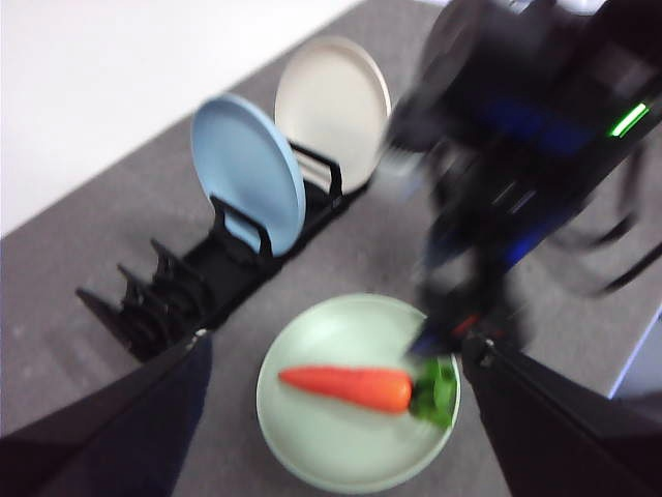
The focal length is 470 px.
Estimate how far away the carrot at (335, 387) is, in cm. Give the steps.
Actual size: about 12.7 cm
Edge pixels: (289, 384), (411, 392)
Apparent size = sqrt((411 - 289)^2 + (392 - 384)^2) = 122 px
Distance from the camera = focal length * actual size / apparent size = 470 * 12.7 / 122 = 48.9 cm
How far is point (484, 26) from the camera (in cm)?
21.5
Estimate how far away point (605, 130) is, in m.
0.234
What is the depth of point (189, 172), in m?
0.762
